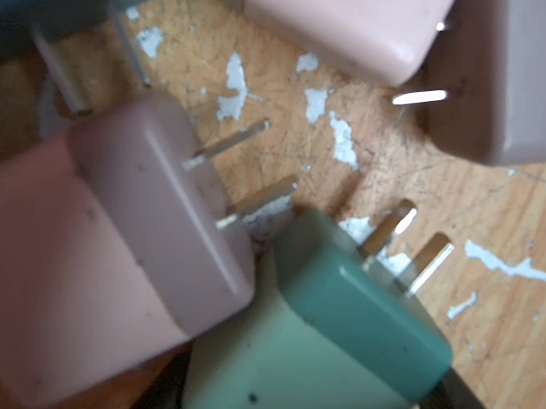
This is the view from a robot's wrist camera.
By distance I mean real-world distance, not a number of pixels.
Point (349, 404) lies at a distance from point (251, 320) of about 27 millimetres.
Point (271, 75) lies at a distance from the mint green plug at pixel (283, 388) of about 62 millimetres.
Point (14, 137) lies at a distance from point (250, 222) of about 53 millimetres.
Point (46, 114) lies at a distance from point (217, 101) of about 36 millimetres.
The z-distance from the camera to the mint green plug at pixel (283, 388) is 76 millimetres.
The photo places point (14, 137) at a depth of 81 millimetres.
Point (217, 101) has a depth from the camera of 82 millimetres.
